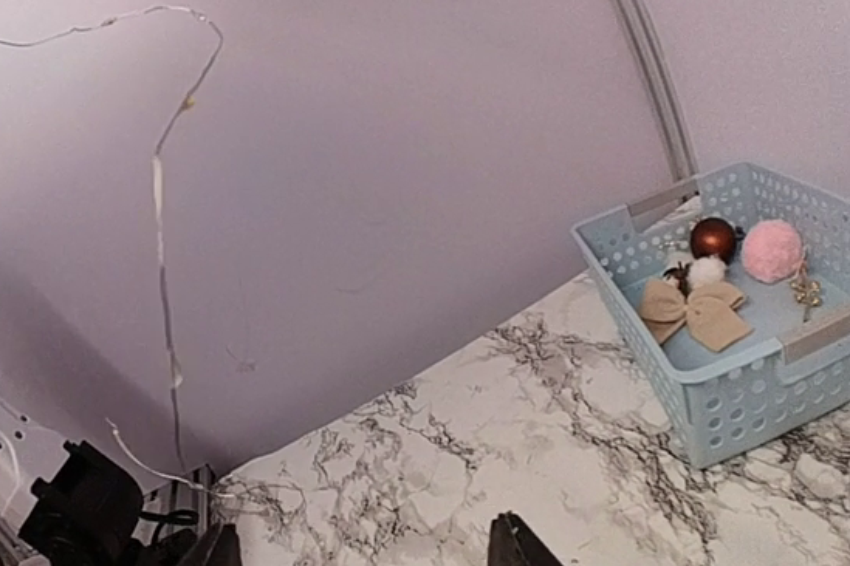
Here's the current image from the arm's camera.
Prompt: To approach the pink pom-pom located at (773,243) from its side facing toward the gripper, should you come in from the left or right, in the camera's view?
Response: left

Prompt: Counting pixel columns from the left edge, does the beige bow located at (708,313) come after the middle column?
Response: yes

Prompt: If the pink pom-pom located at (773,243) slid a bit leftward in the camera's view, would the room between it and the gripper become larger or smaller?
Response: smaller

